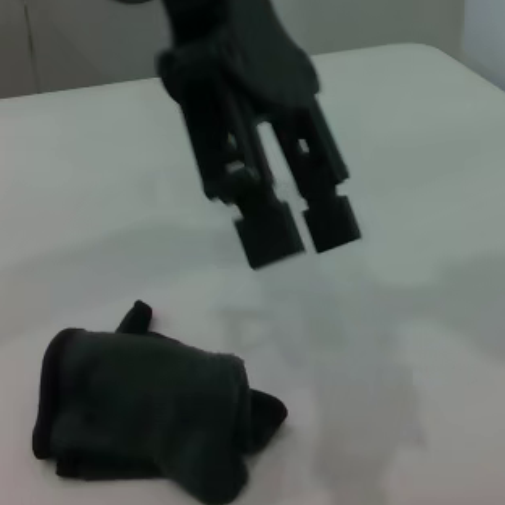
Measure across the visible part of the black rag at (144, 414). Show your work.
Actual size ≈ 10.6 cm
Endpoints: (46, 356), (247, 474)
Apparent size = √((247 − 46)² + (474 − 356)²) = 233 px
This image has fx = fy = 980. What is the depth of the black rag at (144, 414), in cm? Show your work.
Distance = focal length × actual size / apparent size = 980 × 10.6 / 233 = 44.6 cm
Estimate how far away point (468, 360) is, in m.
0.488
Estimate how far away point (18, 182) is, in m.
0.640
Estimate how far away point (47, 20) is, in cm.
203.5
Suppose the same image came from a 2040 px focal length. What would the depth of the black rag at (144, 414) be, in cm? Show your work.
Distance = focal length × actual size / apparent size = 2040 × 10.6 / 233 = 92.8 cm
